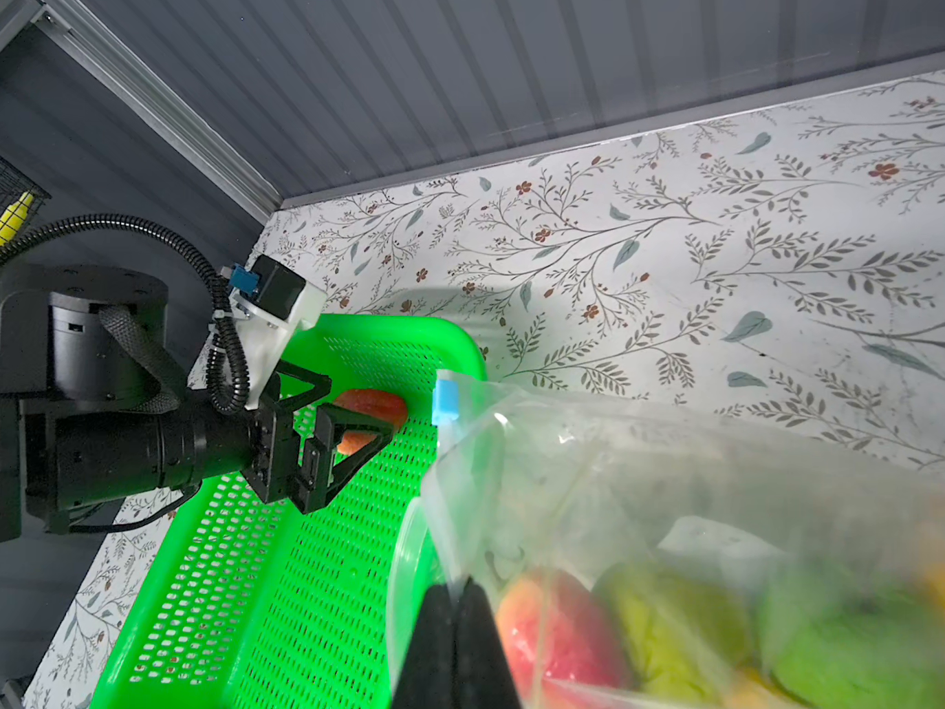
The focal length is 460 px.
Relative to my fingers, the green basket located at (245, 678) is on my left.
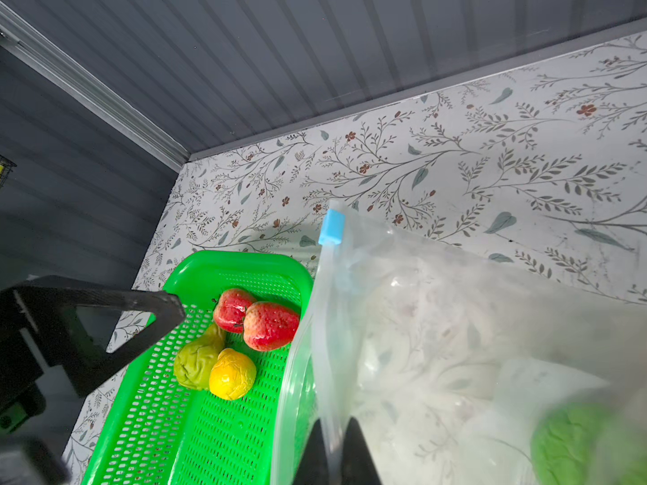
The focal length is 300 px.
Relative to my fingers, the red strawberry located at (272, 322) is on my left.
